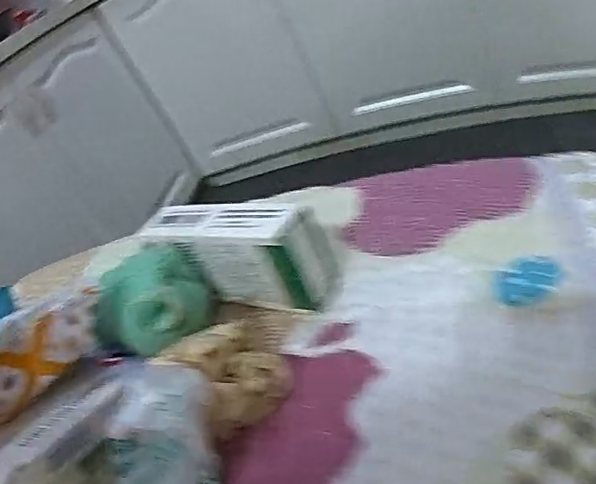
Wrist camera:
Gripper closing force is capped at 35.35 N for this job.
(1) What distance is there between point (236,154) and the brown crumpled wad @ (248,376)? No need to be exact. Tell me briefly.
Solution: Looks like 57 inches.
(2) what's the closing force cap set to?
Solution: The closing force is capped at 35.35 N.
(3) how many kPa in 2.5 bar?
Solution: 250 kPa
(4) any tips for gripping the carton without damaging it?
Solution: Grip it across two opposite sides with light, even force so the cardboard doesn't crush.
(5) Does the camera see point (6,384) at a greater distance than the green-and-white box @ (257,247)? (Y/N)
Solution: N
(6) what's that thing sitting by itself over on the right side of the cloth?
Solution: It's a small, bright blue, roundish object, too blurry to identify for sure.
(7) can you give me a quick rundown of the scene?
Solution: A patterned cloth in white, pink and cream covers a surface, with a pile of mixed items on the left including a carton, crumpled wads and some plastic packaging. A small object sits apart on the right, and white cabinet doors run along the back. The image is a bit blurry.
